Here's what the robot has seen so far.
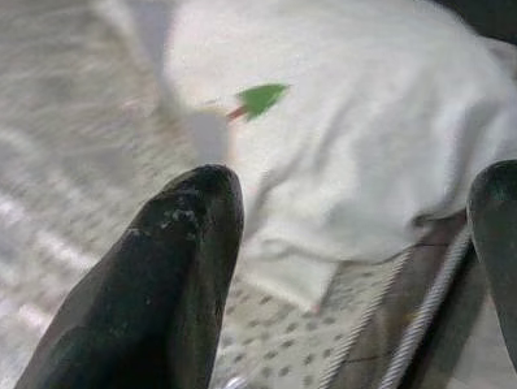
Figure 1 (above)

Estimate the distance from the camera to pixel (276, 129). 0.475 meters
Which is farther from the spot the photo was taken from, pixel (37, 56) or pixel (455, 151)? pixel (37, 56)
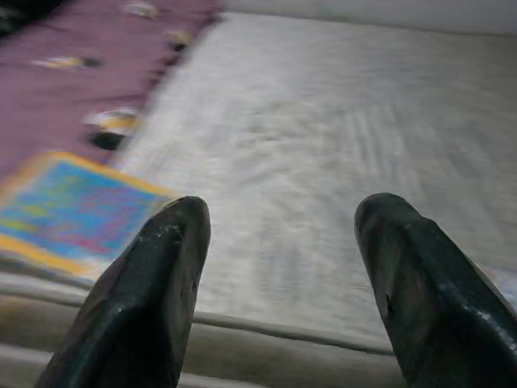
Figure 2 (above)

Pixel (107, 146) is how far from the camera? 0.562 meters
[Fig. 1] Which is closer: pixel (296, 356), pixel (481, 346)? pixel (296, 356)
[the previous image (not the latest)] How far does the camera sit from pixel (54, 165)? 0.645 meters
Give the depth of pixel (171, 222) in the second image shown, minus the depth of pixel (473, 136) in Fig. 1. -0.420 meters
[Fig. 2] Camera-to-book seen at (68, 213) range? 0.425 meters
